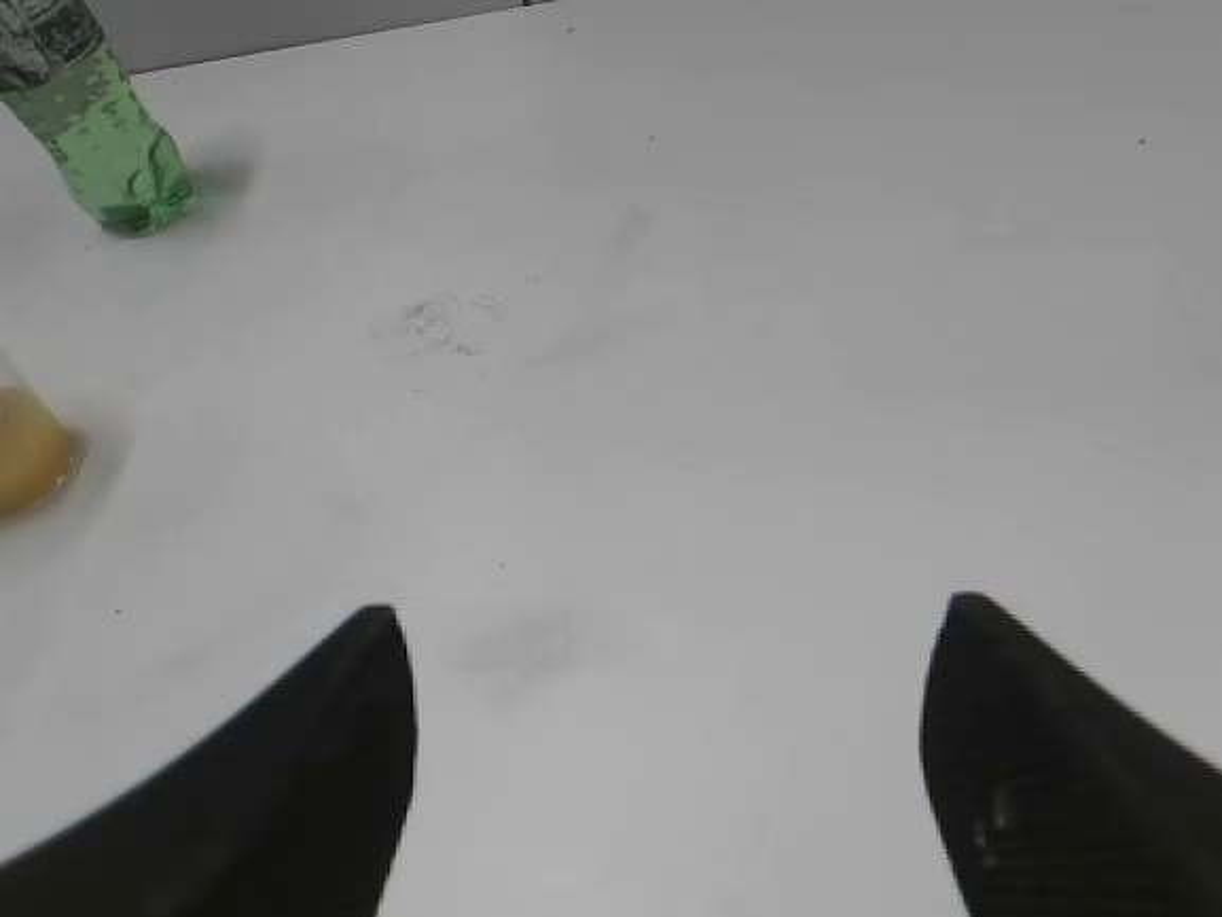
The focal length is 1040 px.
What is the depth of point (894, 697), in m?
0.344
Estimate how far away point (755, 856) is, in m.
0.322
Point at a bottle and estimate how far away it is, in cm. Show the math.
Position in the image: (64, 83)
Endpoints: (40, 140), (130, 83)
Apparent size = √((130 - 40)² + (140 - 83)²) = 107 px
Actual size ≈ 5.2 cm
Depth = focal length × actual size / apparent size = 1040 × 5.2 / 107 = 50.5 cm
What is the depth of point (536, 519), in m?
0.411
